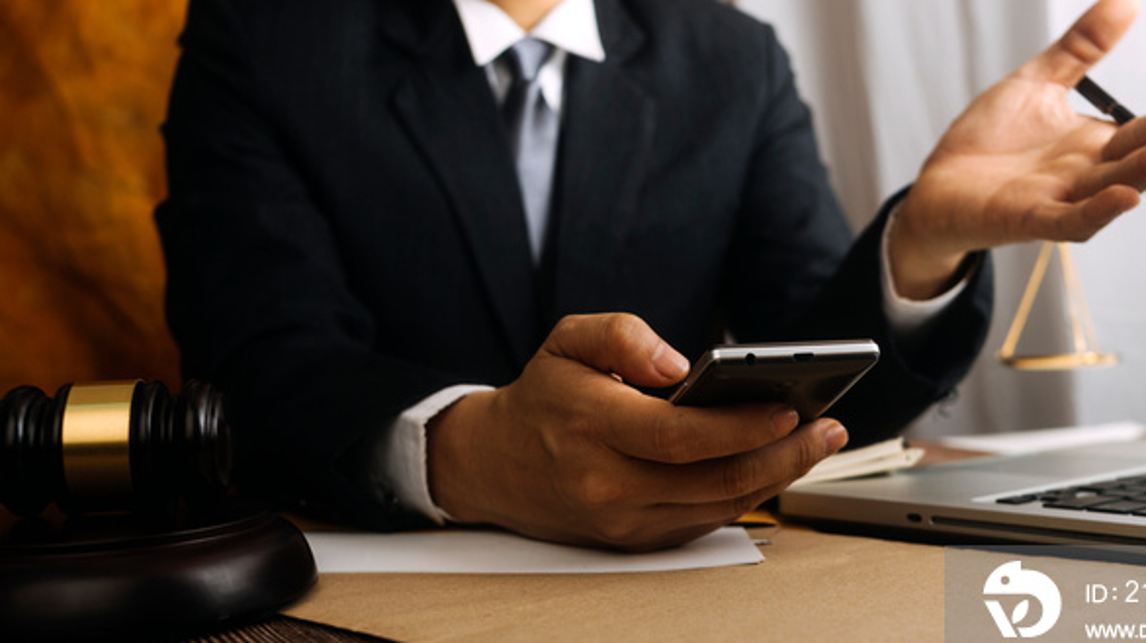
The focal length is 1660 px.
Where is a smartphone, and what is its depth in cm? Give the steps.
Position in the image: (777, 374)
Endpoints: (669, 397), (877, 360)
Size in pixels = √((877 - 669)² + (397 - 360)²) = 211 px
Actual size ≈ 8.6 cm
Distance from the camera = focal length · actual size / size in pixels = 1660 · 8.6 / 211 = 67.7 cm
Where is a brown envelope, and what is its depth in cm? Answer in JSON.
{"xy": [734, 638], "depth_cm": 65.3}
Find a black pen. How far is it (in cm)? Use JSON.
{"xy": [1129, 116], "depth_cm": 89.5}
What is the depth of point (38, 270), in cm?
128.5
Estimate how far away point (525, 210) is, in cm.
115.9
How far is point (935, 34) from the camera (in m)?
1.45
